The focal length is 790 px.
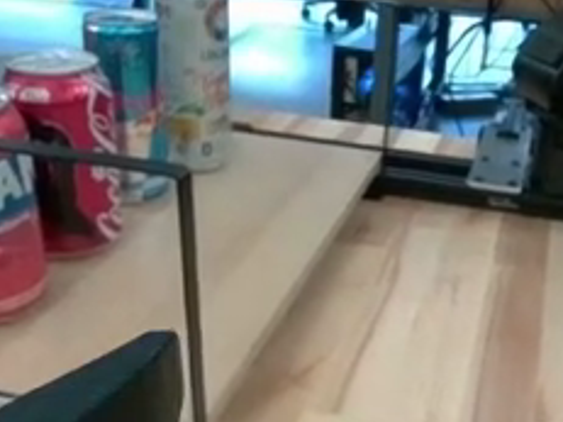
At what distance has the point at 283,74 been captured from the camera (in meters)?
3.67

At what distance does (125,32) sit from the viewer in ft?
1.81

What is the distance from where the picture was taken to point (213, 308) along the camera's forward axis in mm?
481

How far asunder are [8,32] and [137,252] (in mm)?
3932

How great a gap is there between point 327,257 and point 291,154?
12.1 centimetres

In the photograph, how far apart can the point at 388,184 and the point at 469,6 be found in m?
1.57

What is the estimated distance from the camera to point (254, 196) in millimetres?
635

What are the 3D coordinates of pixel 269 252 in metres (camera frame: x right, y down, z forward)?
(-0.007, 0.029, 0.552)

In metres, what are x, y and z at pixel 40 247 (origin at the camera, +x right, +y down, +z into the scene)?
(-0.134, 0.021, 0.463)

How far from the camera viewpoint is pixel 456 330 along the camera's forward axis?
0.55 m

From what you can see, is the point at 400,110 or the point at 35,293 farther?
the point at 400,110

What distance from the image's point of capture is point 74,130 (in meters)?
0.48

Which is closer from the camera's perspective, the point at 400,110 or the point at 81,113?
the point at 81,113

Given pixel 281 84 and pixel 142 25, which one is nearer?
pixel 142 25

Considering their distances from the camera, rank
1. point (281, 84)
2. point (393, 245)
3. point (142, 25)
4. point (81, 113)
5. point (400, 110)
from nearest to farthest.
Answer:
point (81, 113)
point (142, 25)
point (393, 245)
point (400, 110)
point (281, 84)

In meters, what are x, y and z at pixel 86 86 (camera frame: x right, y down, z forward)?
(-0.112, -0.073, 0.480)

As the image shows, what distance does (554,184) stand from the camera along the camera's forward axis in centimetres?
72.4

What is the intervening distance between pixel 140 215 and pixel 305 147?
0.669ft

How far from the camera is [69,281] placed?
504 mm

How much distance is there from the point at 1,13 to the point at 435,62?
2.56 m

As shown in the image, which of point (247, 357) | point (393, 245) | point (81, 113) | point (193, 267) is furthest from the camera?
point (393, 245)

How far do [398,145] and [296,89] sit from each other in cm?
266.0

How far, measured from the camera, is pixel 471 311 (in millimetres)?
572
